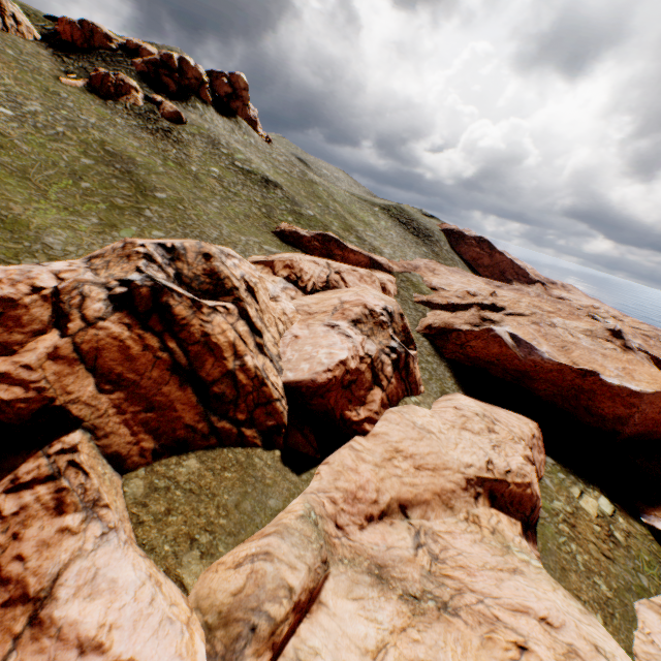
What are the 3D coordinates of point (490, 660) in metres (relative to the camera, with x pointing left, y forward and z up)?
(-5.91, 12.23, -12.22)

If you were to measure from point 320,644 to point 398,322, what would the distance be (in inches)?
859

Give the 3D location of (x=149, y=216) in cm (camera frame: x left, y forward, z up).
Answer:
(1657, 3022, 1043)

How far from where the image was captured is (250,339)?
20125 mm

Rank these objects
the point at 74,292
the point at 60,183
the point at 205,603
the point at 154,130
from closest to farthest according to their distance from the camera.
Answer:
1. the point at 205,603
2. the point at 74,292
3. the point at 60,183
4. the point at 154,130

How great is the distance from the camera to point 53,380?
1345 cm

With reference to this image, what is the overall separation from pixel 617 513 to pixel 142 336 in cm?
4020

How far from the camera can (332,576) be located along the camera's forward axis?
14867 mm

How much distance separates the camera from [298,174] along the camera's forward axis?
6353 centimetres

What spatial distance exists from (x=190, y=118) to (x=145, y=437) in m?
52.9

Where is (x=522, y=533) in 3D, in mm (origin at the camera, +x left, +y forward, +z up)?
(-11956, 20625, -12665)

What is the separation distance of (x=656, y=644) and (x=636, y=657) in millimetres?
1912

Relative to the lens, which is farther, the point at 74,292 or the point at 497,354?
the point at 497,354

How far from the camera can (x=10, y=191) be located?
77.9 ft

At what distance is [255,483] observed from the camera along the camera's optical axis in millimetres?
16922

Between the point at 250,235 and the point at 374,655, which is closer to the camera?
the point at 374,655

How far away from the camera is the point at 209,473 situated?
16219 millimetres

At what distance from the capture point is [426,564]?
15930 mm

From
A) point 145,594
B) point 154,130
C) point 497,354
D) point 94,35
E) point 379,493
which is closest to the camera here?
point 145,594

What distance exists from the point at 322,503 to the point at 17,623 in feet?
37.9

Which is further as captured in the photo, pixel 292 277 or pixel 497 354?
pixel 497 354

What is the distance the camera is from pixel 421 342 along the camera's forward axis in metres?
38.3

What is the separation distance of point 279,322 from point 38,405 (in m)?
14.6
